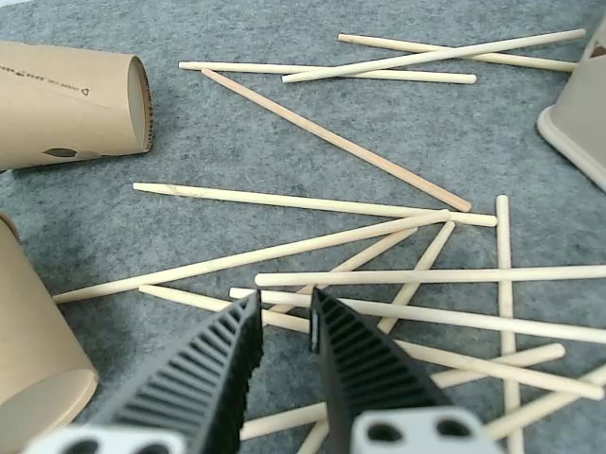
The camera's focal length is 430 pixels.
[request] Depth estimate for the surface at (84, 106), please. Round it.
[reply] 21 cm
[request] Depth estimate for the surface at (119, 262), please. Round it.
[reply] 21 cm
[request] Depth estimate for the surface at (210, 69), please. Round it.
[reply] 27 cm
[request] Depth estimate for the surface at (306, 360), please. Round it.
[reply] 18 cm
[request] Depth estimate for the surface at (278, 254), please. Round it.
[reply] 20 cm
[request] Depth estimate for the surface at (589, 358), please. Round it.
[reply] 17 cm
